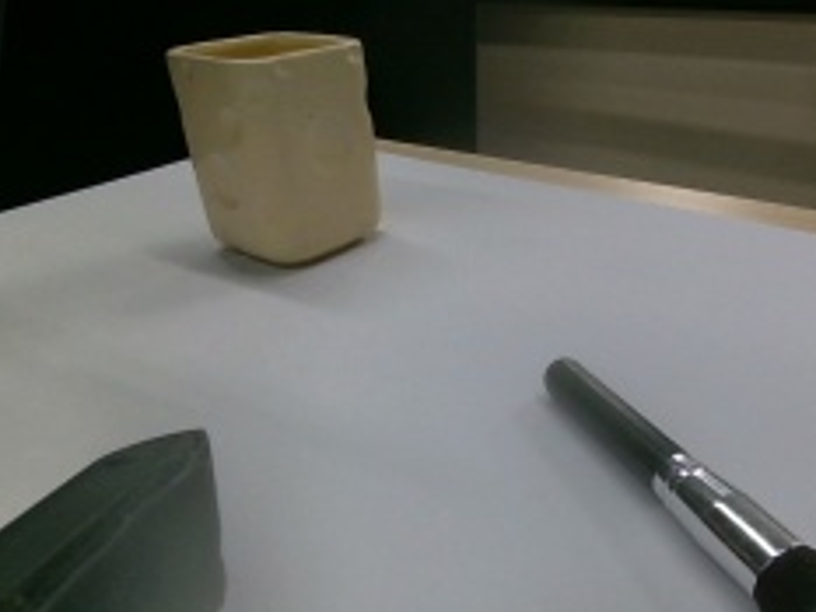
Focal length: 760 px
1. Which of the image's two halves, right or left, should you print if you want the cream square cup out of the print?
right
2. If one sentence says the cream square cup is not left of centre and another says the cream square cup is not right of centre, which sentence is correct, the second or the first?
the second
